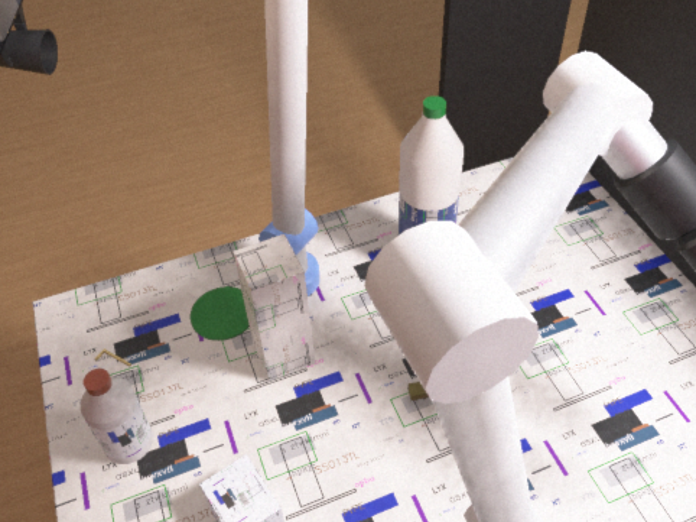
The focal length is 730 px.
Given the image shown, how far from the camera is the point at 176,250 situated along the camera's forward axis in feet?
7.487

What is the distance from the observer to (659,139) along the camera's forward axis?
64.5cm

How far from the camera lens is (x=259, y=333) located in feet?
3.145

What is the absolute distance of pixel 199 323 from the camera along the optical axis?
3.633 ft

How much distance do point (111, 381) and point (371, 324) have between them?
384 millimetres

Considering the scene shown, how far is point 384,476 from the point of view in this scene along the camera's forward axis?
0.946 m

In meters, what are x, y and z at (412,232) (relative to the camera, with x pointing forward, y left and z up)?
(0.386, -0.034, 0.015)

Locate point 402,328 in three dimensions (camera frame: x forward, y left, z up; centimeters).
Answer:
(37.4, -2.8, -3.4)

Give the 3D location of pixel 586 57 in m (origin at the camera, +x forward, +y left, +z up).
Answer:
(0.647, -0.216, 0.184)

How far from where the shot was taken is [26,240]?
2333mm

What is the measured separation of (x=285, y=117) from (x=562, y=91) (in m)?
0.347

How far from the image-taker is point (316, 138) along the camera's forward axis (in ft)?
8.575

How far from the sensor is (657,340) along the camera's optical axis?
1062 mm

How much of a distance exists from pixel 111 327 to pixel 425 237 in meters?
0.837

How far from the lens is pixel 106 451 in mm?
953
